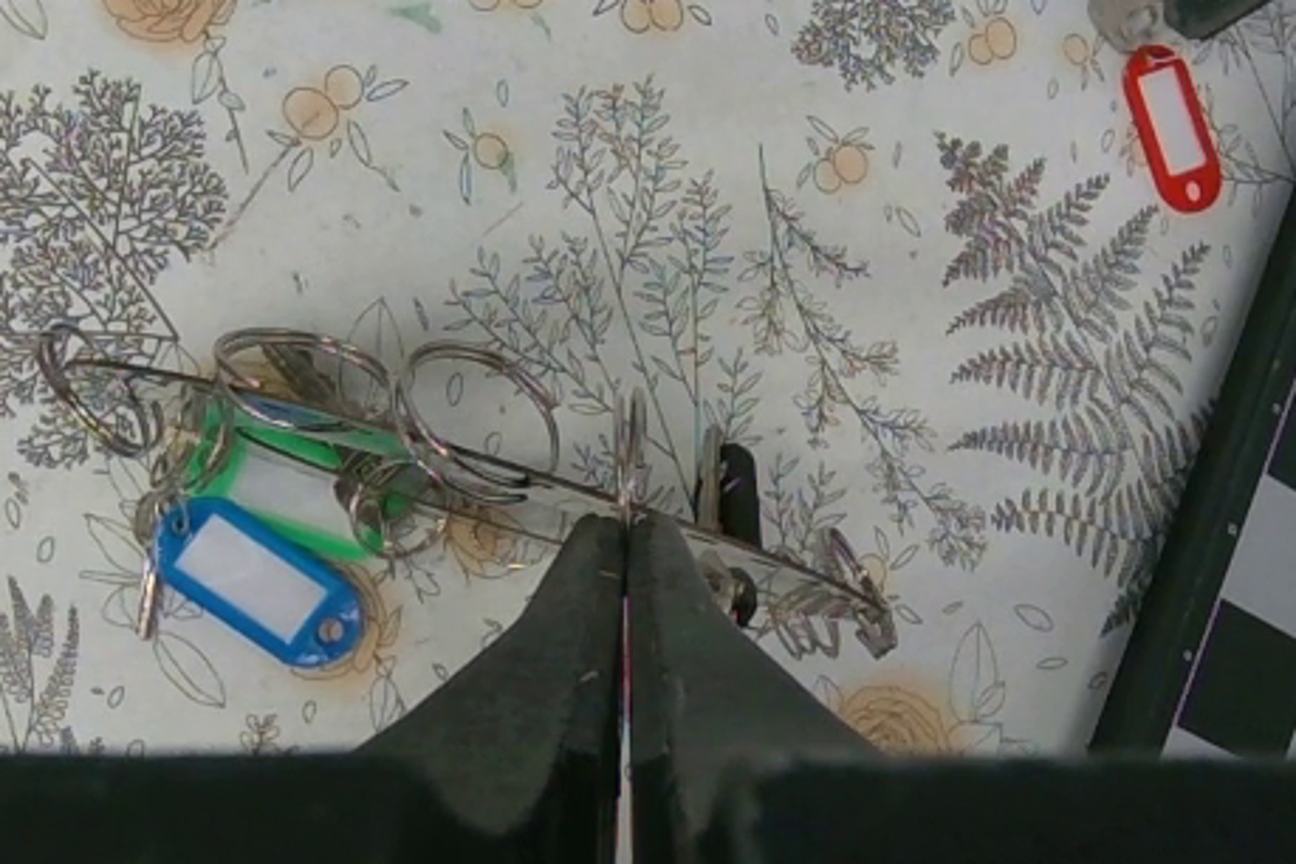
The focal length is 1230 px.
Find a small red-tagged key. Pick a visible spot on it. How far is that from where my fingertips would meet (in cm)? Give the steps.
Where the fingertips would meet: pixel (626, 542), depth ≈ 14.9 cm
Small red-tagged key: pixel (1173, 131), depth ≈ 34.6 cm
Ahead = object depth - fingertip depth = 34.6 - 14.9 = 19.7 cm
Right of the fingertips ≈ 15.5 cm
Down from the fingertips ≈ -9.3 cm
Straight-line distance = √(ahead² + right² + down²) = √(19.7² + 15.5² + (-9.3)²) = 26.7 cm
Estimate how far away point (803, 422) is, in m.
0.309
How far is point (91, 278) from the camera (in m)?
0.264
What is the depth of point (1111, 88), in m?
0.342
